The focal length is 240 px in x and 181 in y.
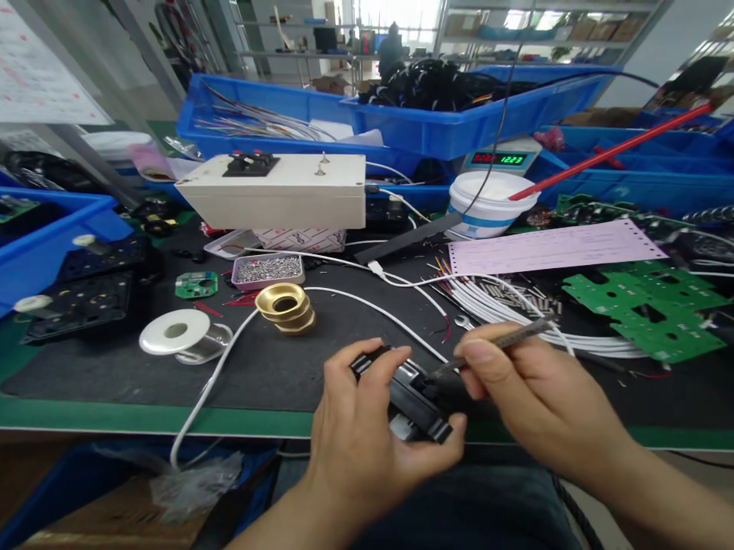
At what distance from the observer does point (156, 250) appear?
14.89 inches

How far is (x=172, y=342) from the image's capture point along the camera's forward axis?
0.230 meters

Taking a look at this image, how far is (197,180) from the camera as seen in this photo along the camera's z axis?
0.257 meters

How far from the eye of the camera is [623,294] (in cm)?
29.3

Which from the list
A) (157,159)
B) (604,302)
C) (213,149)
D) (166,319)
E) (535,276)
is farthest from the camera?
(157,159)

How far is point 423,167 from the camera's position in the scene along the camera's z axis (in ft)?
1.705

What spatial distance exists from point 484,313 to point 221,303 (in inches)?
13.54

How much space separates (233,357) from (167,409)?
7.2cm

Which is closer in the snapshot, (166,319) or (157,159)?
(166,319)

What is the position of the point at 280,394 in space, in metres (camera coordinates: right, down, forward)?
(-0.085, 0.157, 0.239)

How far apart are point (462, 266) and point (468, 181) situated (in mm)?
177

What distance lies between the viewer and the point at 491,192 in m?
0.401

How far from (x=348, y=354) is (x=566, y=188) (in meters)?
0.527

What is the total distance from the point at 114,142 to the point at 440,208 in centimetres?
64.7

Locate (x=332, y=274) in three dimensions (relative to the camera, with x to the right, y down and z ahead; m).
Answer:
(-0.051, -0.002, 0.355)

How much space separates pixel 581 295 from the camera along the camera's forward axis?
0.989ft

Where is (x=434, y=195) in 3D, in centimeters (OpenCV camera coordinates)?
(13.2, -20.7, 45.7)

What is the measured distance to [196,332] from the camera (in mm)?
234

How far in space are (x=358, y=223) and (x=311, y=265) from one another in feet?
0.387

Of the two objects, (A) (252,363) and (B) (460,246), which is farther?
(B) (460,246)

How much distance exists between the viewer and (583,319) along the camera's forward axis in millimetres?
302

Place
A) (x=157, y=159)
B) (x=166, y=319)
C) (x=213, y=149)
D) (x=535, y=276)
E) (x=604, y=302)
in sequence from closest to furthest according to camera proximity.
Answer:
(x=166, y=319)
(x=604, y=302)
(x=535, y=276)
(x=213, y=149)
(x=157, y=159)

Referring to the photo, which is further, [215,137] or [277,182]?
[215,137]
